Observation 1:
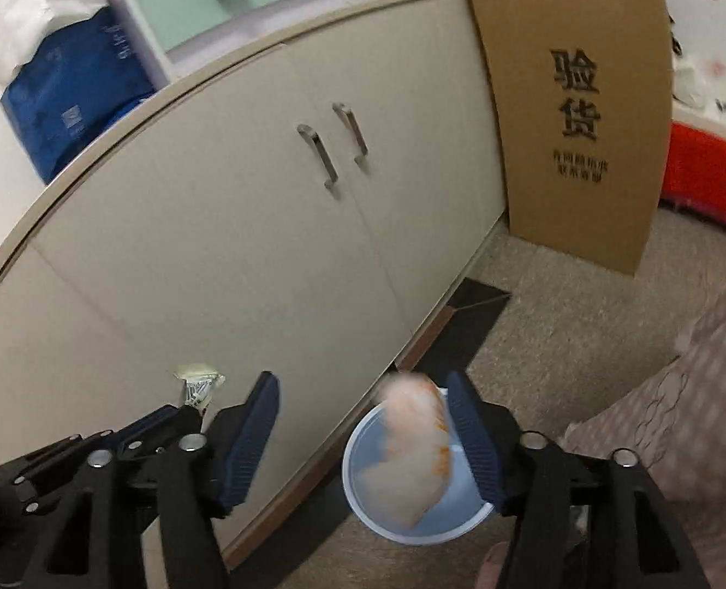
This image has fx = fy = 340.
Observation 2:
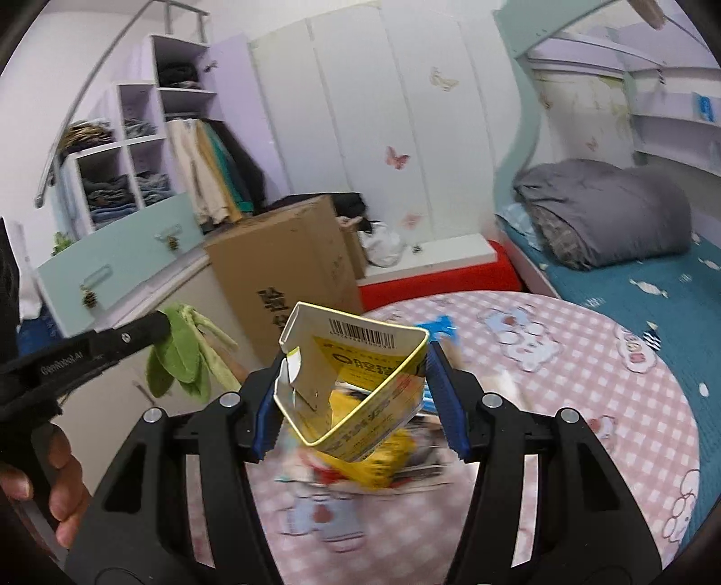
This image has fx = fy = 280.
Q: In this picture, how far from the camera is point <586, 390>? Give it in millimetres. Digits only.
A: 199
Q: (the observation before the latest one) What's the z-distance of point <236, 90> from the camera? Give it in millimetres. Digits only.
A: 318
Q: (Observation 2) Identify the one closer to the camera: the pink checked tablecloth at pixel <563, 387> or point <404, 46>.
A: pink checked tablecloth at pixel <563, 387>
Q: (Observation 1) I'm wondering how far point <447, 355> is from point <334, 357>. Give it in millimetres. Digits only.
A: 333
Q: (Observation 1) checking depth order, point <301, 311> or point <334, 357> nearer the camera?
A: point <301, 311>
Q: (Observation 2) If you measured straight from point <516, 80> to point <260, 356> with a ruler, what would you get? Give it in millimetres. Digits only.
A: 1867
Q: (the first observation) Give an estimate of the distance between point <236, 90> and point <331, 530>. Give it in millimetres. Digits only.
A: 826
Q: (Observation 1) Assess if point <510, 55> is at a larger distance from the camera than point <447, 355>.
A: Nope
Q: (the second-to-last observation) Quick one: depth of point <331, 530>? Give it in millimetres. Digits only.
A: 616
